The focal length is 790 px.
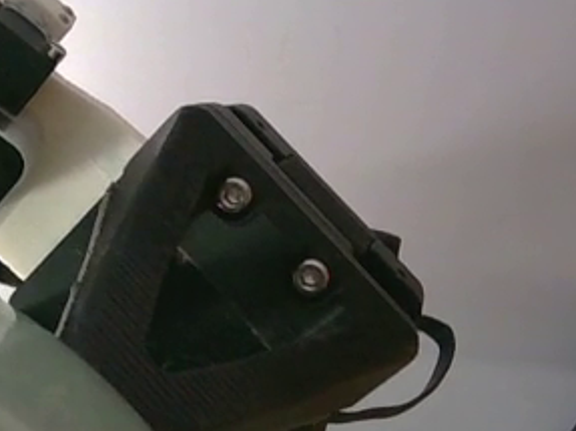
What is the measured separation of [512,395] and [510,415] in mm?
24

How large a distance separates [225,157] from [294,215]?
0.02 m

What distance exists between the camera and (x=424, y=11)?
65.4 centimetres

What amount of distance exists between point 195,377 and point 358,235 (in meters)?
0.06

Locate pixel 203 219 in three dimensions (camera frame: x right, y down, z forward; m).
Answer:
(-0.016, 0.001, 0.150)

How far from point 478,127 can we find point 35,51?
552 millimetres

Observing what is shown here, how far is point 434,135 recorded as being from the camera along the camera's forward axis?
2.275 ft

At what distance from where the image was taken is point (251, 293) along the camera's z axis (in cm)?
15.1

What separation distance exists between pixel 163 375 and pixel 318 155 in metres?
0.61

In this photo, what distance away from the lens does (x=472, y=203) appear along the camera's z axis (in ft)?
2.34

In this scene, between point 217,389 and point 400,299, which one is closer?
point 217,389

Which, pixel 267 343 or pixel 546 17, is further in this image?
pixel 546 17

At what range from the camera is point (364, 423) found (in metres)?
0.83

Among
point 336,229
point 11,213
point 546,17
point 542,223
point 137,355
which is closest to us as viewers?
point 137,355

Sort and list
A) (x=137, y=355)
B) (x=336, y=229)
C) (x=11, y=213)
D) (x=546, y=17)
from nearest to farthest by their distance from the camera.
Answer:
(x=137, y=355) < (x=336, y=229) < (x=11, y=213) < (x=546, y=17)

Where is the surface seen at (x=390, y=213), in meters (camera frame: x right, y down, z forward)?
(0.089, -0.001, 0.730)

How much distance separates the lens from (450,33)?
2.160ft

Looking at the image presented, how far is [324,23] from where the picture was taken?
0.67 meters

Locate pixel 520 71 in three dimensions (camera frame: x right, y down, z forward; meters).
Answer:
(0.182, -0.114, 0.664)

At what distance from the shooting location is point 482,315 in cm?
75.7

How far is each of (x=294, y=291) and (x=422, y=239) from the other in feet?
1.96

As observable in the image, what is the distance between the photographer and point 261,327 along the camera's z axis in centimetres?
15.1

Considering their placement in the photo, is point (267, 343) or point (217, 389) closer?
point (217, 389)
